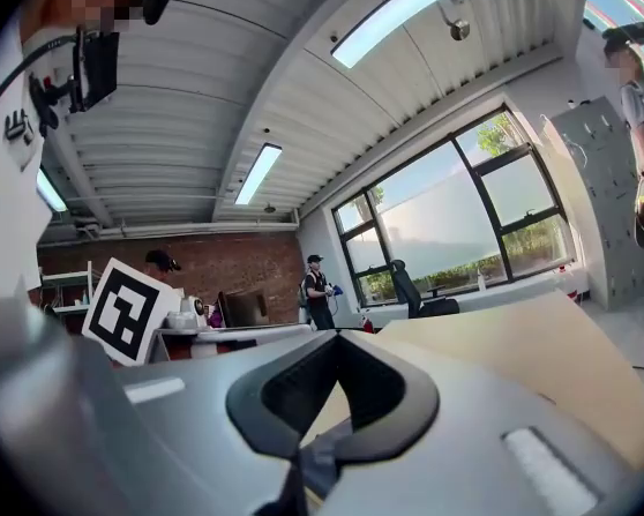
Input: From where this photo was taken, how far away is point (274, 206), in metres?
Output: ~3.431 metres
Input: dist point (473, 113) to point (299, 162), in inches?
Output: ~98.3 inches
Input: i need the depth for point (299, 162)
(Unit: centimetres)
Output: ~232.6 centimetres
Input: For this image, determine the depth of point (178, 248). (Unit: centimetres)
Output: ~263.1 centimetres
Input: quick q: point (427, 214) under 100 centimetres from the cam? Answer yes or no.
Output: No
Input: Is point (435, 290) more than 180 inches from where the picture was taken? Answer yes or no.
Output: No
